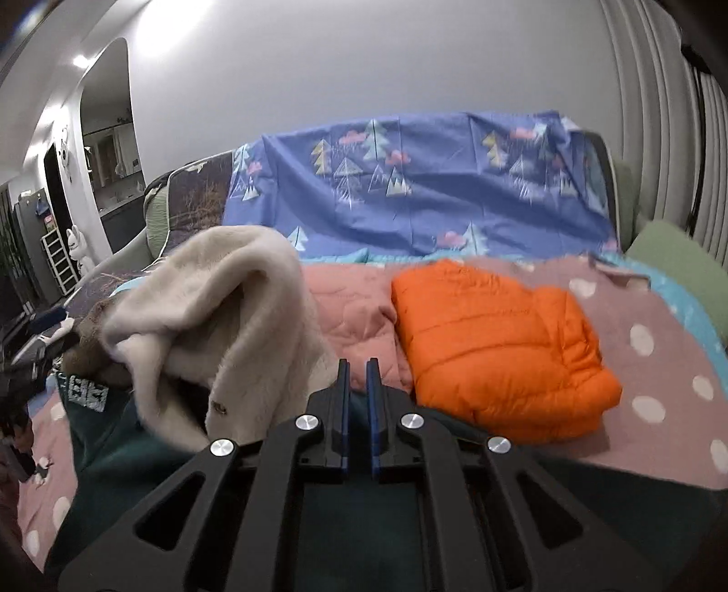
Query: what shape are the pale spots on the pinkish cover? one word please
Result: round
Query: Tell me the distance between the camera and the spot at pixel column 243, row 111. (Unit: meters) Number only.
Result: 1.017
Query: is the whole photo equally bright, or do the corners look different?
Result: the corners look darker than the middle of the photo.
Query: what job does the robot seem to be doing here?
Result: it seems to be handling and folding clothes on a sofa.
